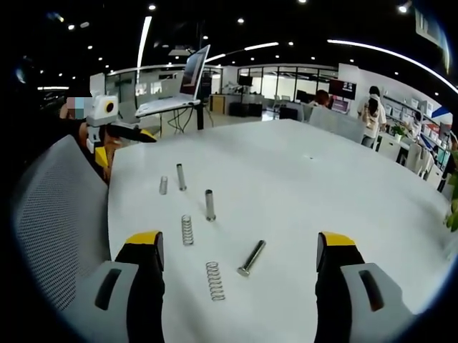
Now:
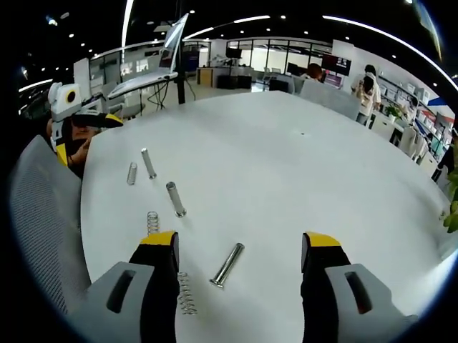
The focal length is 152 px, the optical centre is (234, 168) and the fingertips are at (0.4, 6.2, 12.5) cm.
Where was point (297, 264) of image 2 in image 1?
[313, 264]
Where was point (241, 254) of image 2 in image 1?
[264, 249]
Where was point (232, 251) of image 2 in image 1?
[256, 246]
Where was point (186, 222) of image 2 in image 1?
[216, 225]
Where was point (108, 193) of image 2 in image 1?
[140, 199]
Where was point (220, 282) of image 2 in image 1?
[247, 269]
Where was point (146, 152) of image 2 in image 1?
[180, 166]
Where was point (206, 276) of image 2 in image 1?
[234, 266]
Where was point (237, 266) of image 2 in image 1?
[261, 257]
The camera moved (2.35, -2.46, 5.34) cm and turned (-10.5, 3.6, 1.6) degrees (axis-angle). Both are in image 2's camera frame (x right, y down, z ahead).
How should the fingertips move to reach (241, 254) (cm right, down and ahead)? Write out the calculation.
Match in image 1: (264, 249)
Lens distortion: significant, but it mostly cancels in the depth
Without the rotation = (264, 249) rotated by (10.5, -3.6, -1.6) degrees = (254, 215)
Disparity in y = 215 - 254 = -39 px
Pixels from centre = 215 - 168 = 47 px
Depth = (focal length * move down - pixels from centre * move ahead) / disparity = (152 * (-2.46) - 47 * 5.34) / (-39) = (-373.92 - 250.98) / (-39) = -624.9 / (-39) = 16.0 cm
Right of the camera ~ 0.8 cm
Down from the camera ~ 10.4 cm
Offset = (right, down, depth) - fingertips = (0.8, 10.4, 16.0) - (0.4, 6.2, 12.5) = (0.4, 4.2, 3.5) cm
Would the fingertips close on that exact spot? no
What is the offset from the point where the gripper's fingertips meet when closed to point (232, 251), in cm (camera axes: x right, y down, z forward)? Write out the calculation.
Match in image 1: (256, 246)
Lens distortion: significant, but it mostly cancels in the depth
Without the rotation = (256, 246) rotated by (10.5, -3.6, -1.6) degrees = (247, 213)
Disparity in y = 213 - 251 = -38 px
Pixels from centre = 213 - 168 = 45 px
Depth = (focal length * move down - pixels from centre * move ahead) / disparity = (152 * (-2.46) - 45 * 5.34) / (-38) = (-373.92 - 240.3) / (-38) = -614.22 / (-38) = 16.2 cm
Right of the camera ~ -0.2 cm
Down from the camera ~ 10.0 cm
Offset = (right, down, depth) - fingertips = (-0.2, 10.0, 16.2) - (0.4, 6.2, 12.5) = (-0.6, 3.8, 3.7) cm
Would the fingertips close on that exact spot? no
